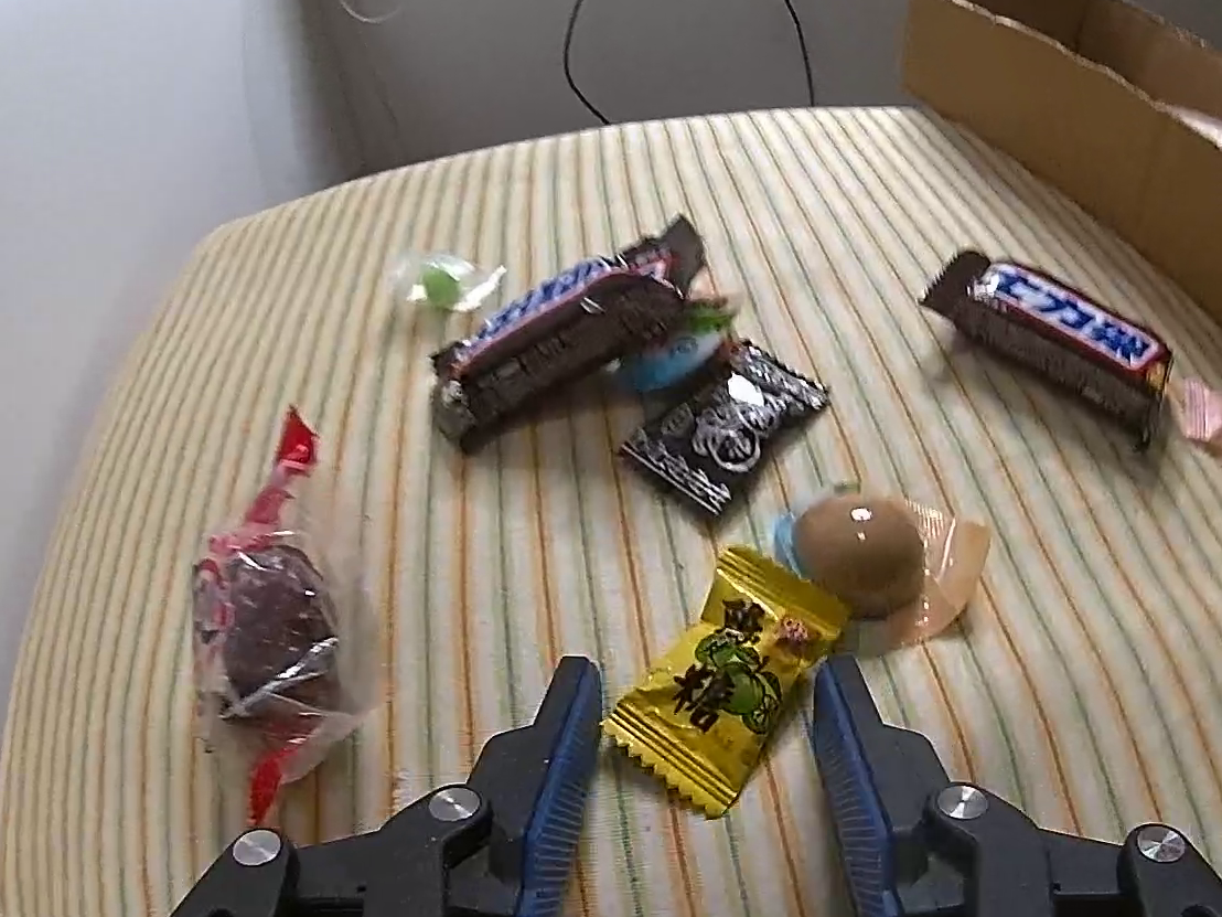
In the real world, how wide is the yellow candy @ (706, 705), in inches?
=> 0.9 in
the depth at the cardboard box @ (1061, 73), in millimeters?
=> 191 mm
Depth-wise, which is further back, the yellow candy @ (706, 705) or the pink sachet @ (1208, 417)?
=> the pink sachet
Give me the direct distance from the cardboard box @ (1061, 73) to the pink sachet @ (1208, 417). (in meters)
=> 0.139 m
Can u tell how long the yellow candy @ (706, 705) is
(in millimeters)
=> 46 mm
